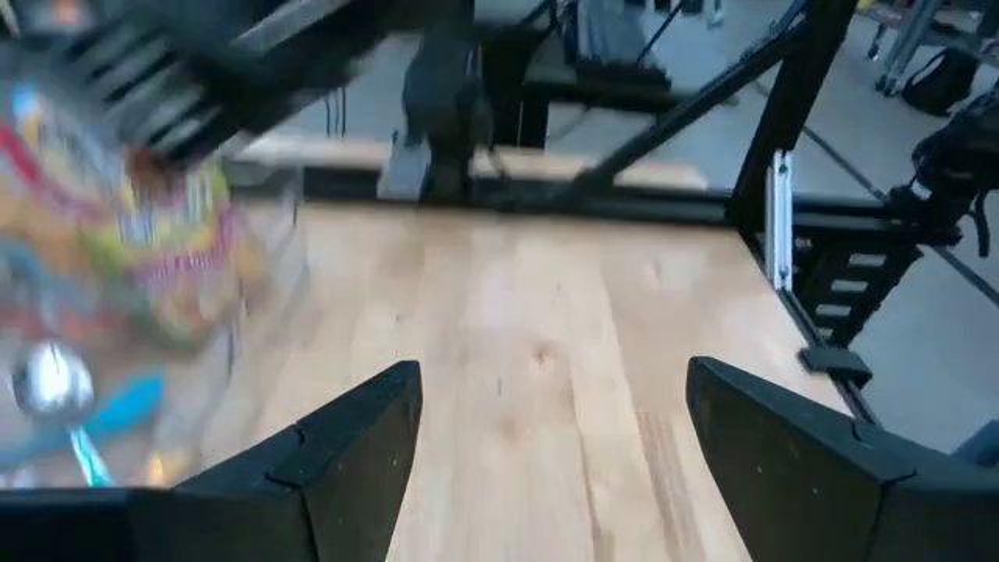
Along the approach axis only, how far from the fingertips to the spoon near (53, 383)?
20 centimeters forward.
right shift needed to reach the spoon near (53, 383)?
No
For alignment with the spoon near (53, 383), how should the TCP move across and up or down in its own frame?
32 centimeters left, 12 centimeters down.
